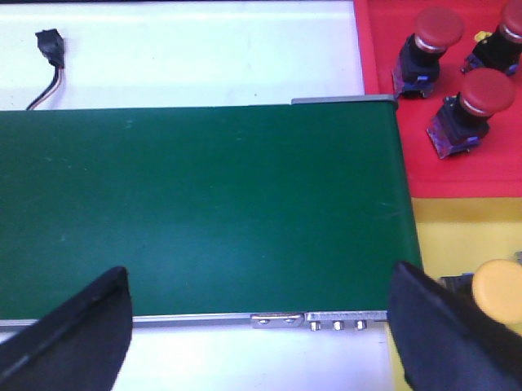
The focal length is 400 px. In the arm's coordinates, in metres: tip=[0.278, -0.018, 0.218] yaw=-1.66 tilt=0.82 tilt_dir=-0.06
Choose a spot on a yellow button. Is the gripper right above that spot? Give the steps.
Yellow button: at (497, 280)
Where the gripper would land: (277, 351)
Error right in the picture ≈ 0.132 m
Error up in the picture ≈ 0.032 m
Picture right, in the arm's axes = (cos(yaw), sin(yaw)) = (cos(-1.66), sin(-1.66)) = (-0.089, -0.996)
Picture up, in the arm's axes = (-sin(yaw), cos(yaw)) = (0.996, -0.089)
Move = error right × picture right + error up × picture up = 0.132 × (-0.089, -0.996) + 0.032 × (0.996, -0.089) = (0.020, -0.134) m
New position = tip + move = (0.278, -0.018) + (0.020, -0.134) = (0.298, -0.152) m
Distance to move = √(0.020² + (-0.134)²) = 0.135 m
Lined up (within 0.02 m)? 0.135 ≥ 0.02, so no
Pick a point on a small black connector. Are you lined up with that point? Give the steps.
Small black connector: at (51, 48)
Where the gripper would land: (277, 351)
Error right in the picture ≈ -0.208 m
Error up in the picture ≈ 0.274 m
Picture right, in the arm's axes = (cos(yaw), sin(yaw)) = (cos(-1.66), sin(-1.66)) = (-0.089, -0.996)
Picture up, in the arm's axes = (-sin(yaw), cos(yaw)) = (0.996, -0.089)
Move = error right × picture right + error up × picture up = -0.208 × (-0.089, -0.996) + 0.274 × (0.996, -0.089) = (0.291, 0.183) m
New position = tip + move = (0.278, -0.018) + (0.291, 0.183) = (0.569, 0.165) m
Distance to move = √(0.291² + 0.183²) = 0.344 m
Lined up (within 0.02 m)? 0.344 ≥ 0.02, so no
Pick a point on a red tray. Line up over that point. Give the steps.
Red tray: at (488, 171)
Where the gripper would land: (277, 351)
Error right in the picture ≈ 0.185 m
Error up in the picture ≈ 0.140 m
Picture right, in the arm's axes = (cos(yaw), sin(yaw)) = (cos(-1.66), sin(-1.66)) = (-0.089, -0.996)
Picture up, in the arm's axes = (-sin(yaw), cos(yaw)) = (0.996, -0.089)
Move = error right × picture right + error up × picture up = 0.185 × (-0.089, -0.996) + 0.140 × (0.996, -0.089) = (0.123, -0.197) m
New position = tip + move = (0.278, -0.018) + (0.123, -0.197) = (0.401, -0.215) m
Distance to move = √(0.123² + (-0.197)²) = 0.232 m
Lined up before moving (within 0.02 m)? 0.232 ≥ 0.02, so no
